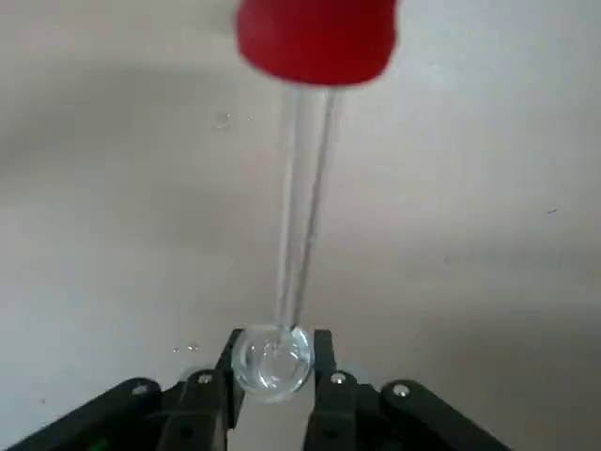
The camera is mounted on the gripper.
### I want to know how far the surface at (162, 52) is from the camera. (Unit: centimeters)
33.2

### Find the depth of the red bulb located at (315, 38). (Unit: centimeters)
25.2

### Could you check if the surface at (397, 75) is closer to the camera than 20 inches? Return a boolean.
true

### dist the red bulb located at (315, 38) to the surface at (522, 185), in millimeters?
215

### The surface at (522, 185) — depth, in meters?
0.315

